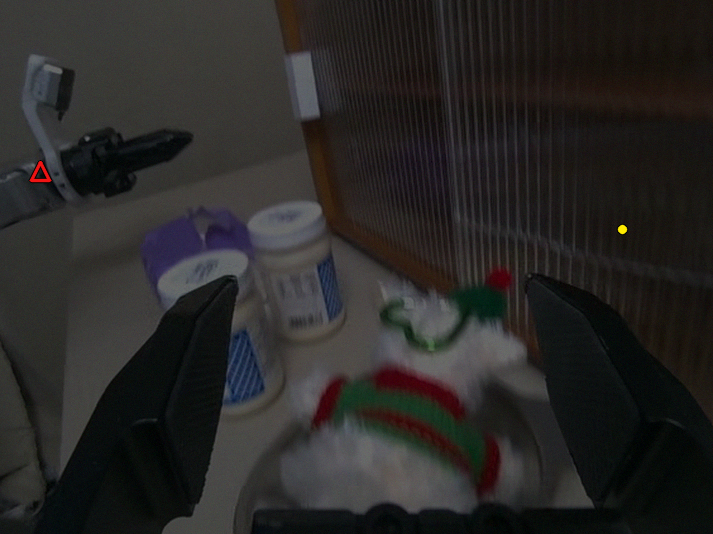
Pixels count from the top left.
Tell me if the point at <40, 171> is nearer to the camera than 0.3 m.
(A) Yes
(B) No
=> B
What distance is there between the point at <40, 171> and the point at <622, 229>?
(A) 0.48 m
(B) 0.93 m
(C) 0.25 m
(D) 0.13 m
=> A
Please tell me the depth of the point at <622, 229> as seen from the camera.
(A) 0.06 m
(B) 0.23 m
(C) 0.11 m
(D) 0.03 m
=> B
